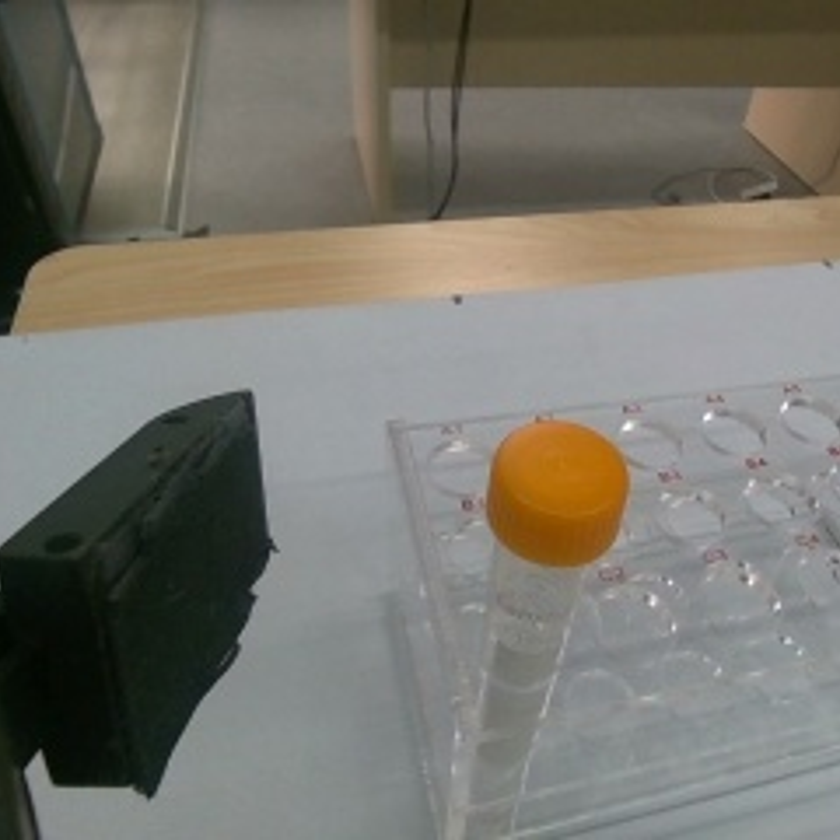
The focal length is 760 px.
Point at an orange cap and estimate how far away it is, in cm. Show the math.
Position in the image: (561, 481)
Edges: (539, 563), (574, 423)
Size in pixels = sqrt((574 - 539)^2 + (563 - 423)^2) = 144 px
Physical size: about 2.2 cm
Distance from the camera = focal length * physical size / size in pixels = 760 * 2.2 / 144 = 11.6 cm
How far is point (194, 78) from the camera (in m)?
2.29
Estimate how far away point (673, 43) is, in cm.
145.4
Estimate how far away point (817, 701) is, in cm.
21.6
